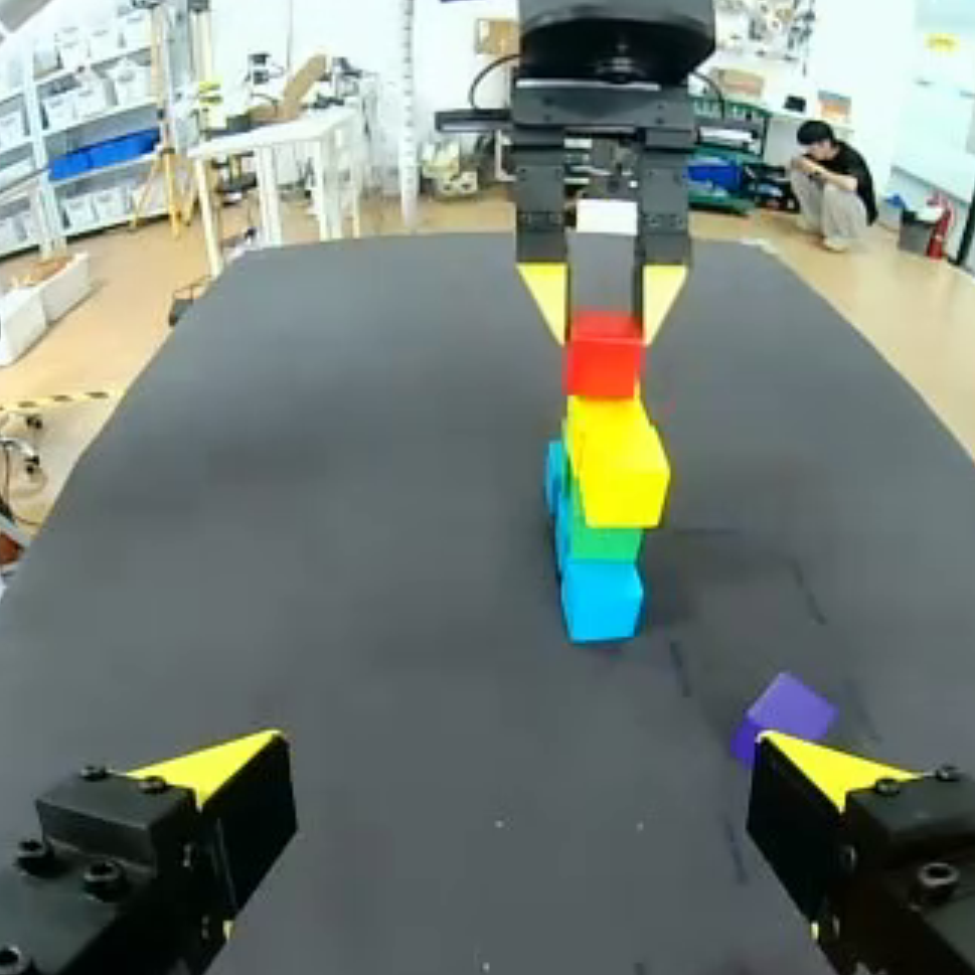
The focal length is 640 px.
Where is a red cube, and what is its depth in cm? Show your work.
Location: (608, 345)
Edges: (565, 354), (641, 354)
Size in pixels = 641 - 565 = 76 px
True size ~ 3.2 cm
Distance from the camera = focal length * true size / size in pixels = 640 * 3.2 / 76 = 26.9 cm
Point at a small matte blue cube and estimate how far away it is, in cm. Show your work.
Location: (602, 593)
Edges: (562, 602), (641, 602)
Size in pixels = 641 - 562 = 79 px
True size ~ 3.5 cm
Distance from the camera = focal length * true size / size in pixels = 640 * 3.5 / 79 = 28.4 cm
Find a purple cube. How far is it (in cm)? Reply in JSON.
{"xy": [789, 707], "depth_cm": 23.2}
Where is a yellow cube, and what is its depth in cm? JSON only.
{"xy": [617, 451], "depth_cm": 25.2}
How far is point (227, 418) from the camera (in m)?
0.42
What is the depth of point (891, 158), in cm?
400.6
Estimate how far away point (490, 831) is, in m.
0.22
